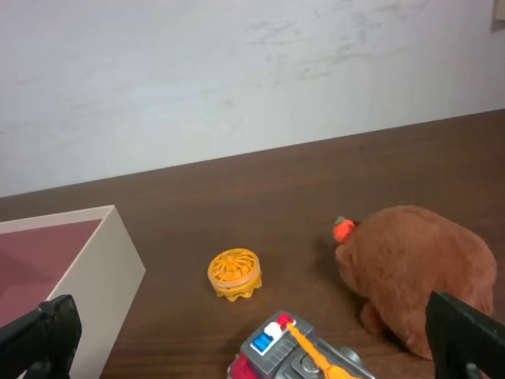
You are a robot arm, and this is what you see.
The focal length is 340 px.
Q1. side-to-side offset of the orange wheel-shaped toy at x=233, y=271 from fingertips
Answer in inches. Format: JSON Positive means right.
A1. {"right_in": -0.4}

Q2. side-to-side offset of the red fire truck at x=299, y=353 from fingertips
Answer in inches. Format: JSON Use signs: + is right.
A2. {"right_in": 1.2}

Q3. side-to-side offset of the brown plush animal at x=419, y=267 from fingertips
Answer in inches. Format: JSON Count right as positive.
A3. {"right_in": 4.6}

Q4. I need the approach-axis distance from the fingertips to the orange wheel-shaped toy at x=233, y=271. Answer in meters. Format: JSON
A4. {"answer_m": 0.192}

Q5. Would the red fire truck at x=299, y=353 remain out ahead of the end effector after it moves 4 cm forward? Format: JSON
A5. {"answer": true}

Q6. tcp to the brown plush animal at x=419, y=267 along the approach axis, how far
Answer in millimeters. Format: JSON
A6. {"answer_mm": 113}

